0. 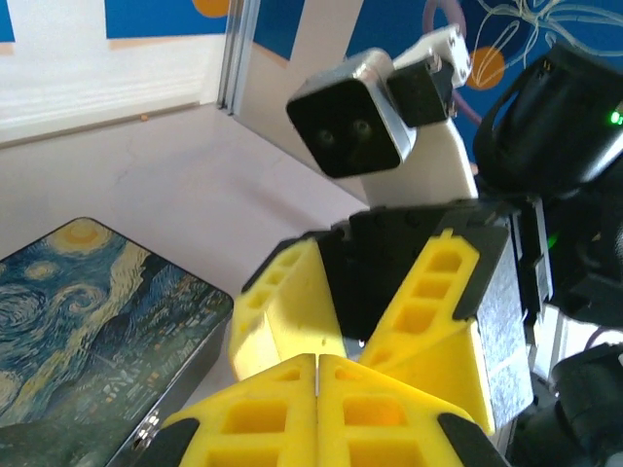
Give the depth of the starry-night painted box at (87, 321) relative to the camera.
29.0 cm
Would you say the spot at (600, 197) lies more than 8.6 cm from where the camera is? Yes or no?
Yes
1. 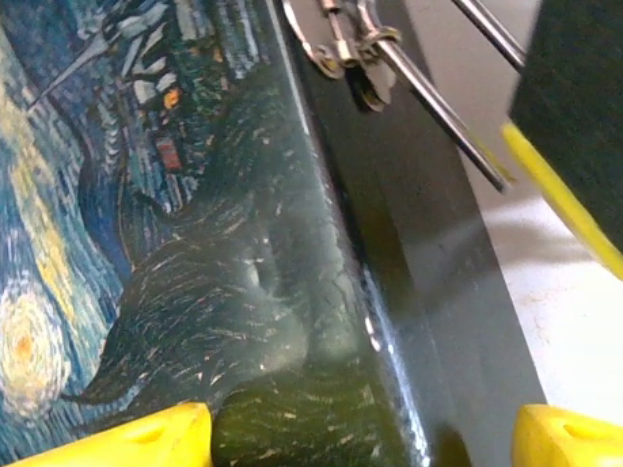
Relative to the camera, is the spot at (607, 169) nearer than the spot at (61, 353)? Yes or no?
Yes
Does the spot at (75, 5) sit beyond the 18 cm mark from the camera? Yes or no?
No
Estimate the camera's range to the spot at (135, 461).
7.4 cm
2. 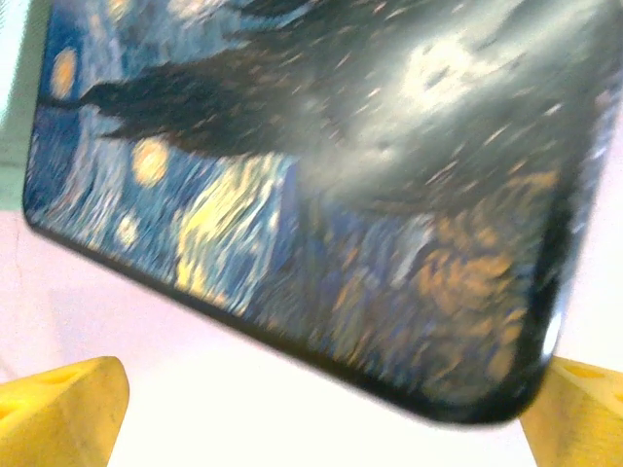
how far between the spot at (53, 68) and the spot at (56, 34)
1.3 cm
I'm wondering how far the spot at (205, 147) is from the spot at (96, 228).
5.2 cm
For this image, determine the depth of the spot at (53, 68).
13.9 cm
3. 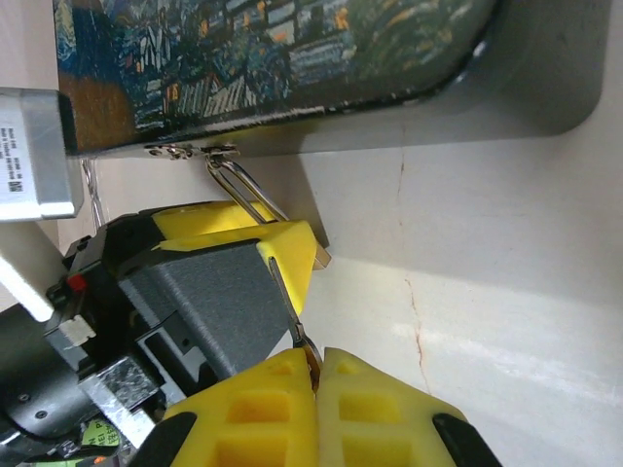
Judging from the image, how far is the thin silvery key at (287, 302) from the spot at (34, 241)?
10.2 cm
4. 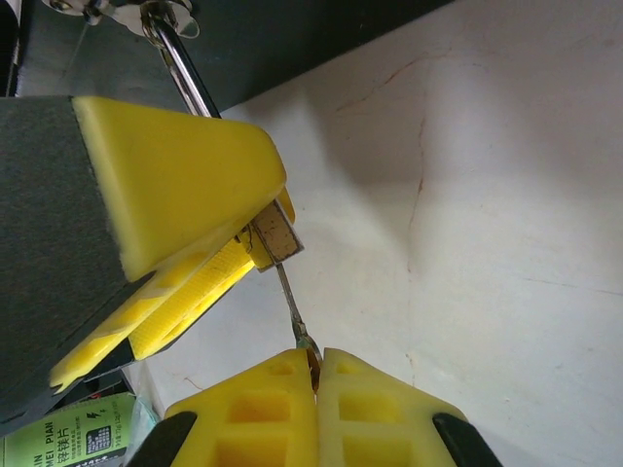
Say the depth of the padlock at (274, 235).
8.9 cm
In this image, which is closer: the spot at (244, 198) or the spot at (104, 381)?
The spot at (244, 198)
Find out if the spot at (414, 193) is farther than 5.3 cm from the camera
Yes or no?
Yes
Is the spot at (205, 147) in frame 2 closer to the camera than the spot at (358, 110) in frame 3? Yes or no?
No
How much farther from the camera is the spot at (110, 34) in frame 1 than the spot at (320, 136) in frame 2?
3.6 cm
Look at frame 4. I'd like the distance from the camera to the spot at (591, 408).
7.3 cm
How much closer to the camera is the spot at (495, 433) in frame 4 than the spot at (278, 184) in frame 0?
56.3 cm
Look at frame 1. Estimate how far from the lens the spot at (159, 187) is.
10.5 cm
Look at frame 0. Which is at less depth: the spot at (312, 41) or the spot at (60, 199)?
The spot at (60, 199)
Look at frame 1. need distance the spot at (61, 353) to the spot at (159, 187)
4.7 cm
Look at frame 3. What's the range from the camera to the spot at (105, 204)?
44.5 cm
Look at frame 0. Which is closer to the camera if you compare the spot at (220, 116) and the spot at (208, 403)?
The spot at (208, 403)
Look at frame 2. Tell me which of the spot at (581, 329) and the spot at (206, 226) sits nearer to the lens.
The spot at (206, 226)
